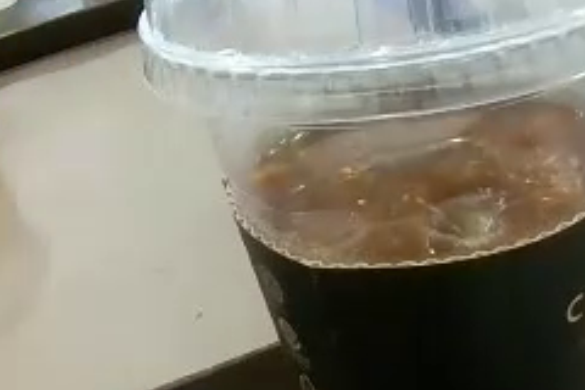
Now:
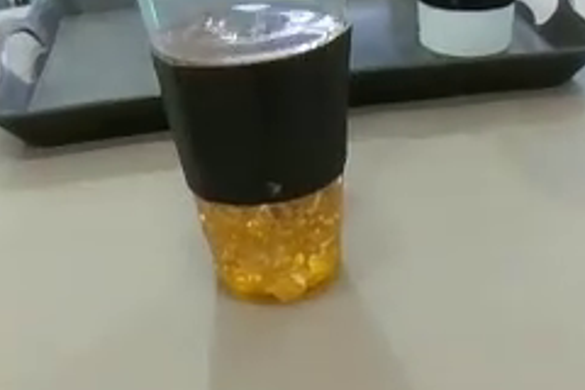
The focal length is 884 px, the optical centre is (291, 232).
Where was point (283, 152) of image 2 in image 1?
out of view
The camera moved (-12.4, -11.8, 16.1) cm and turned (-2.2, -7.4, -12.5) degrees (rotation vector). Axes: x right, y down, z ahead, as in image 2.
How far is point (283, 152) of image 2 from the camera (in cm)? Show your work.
In image 1: out of view, so can't triangulate
Depth ≈ 32.0 cm
